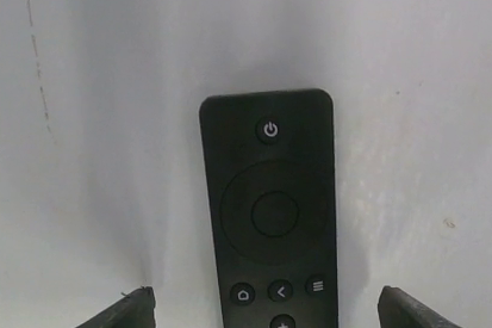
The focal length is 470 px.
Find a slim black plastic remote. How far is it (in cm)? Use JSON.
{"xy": [269, 141], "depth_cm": 13.2}
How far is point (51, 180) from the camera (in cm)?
13.9
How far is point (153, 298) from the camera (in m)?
0.150
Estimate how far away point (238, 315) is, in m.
0.149
